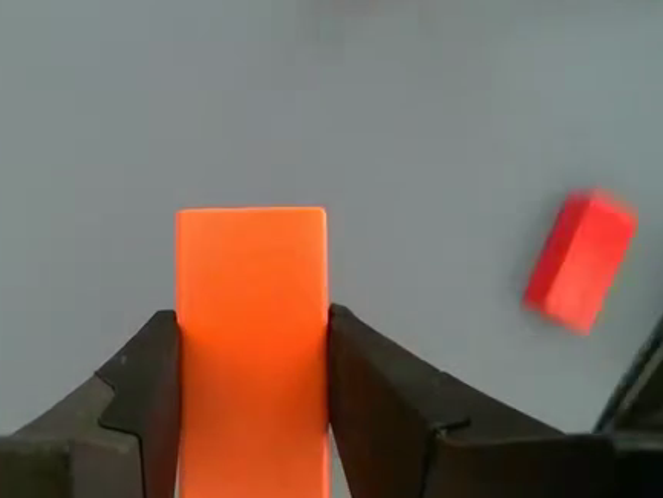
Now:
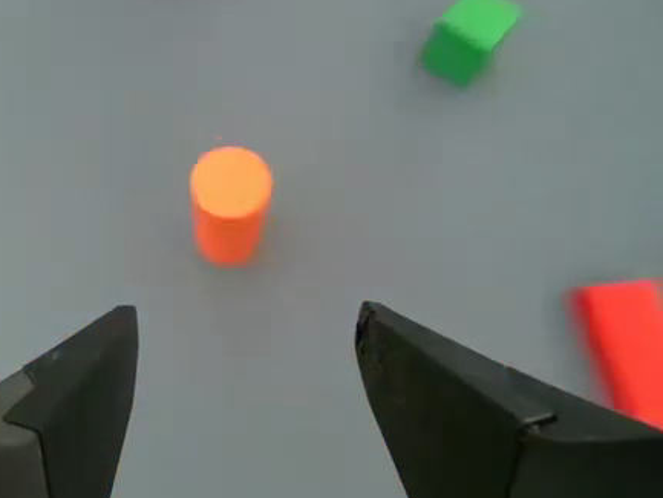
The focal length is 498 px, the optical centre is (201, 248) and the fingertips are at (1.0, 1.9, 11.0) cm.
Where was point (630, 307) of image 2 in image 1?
[603, 231]
